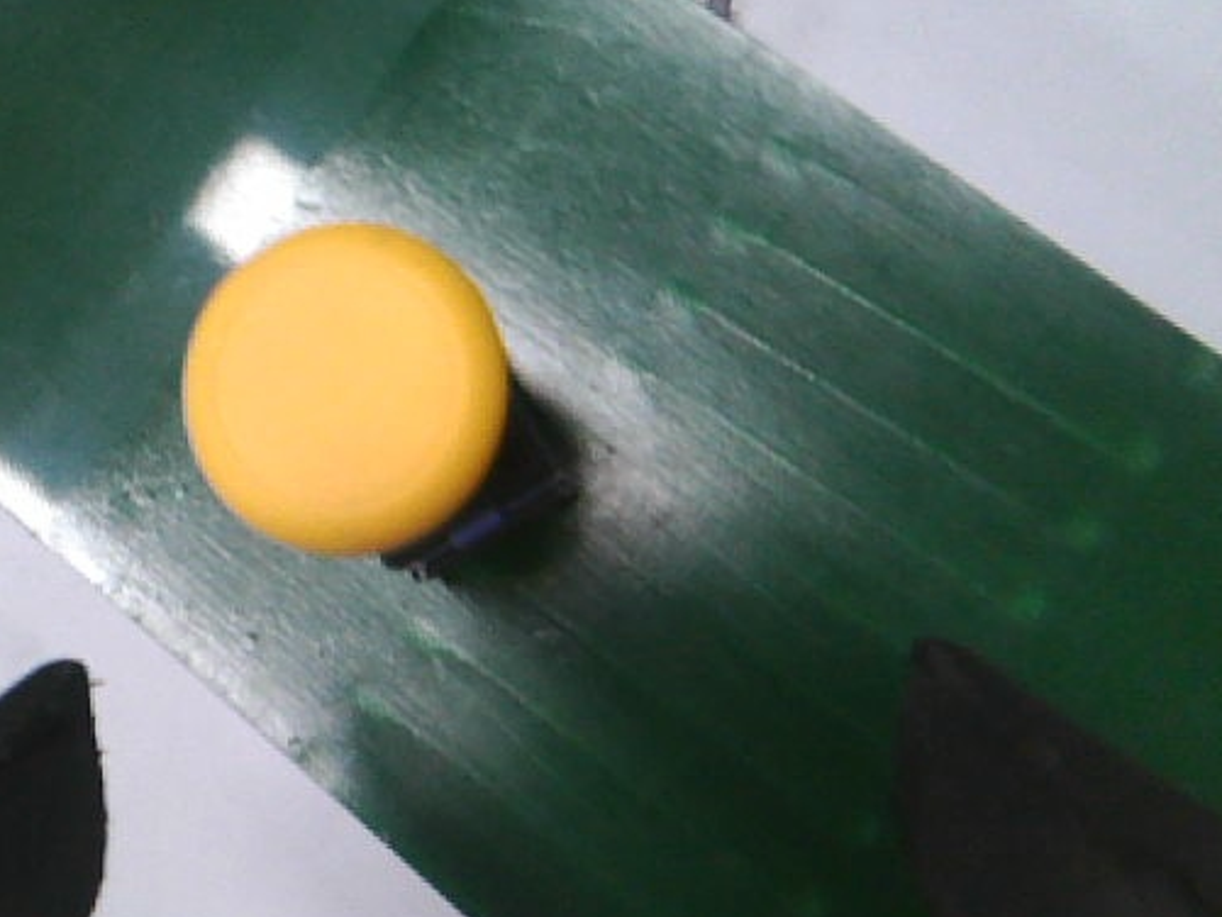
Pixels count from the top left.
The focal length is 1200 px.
The estimated depth of the green conveyor belt at [871, 420] from the camera is 0.203 m.
The 3D distance between the green conveyor belt at [871, 420] and the yellow button at [345, 359] comes to 0.109 m.
The yellow button at [345, 359] is approximately 0.036 m in width.
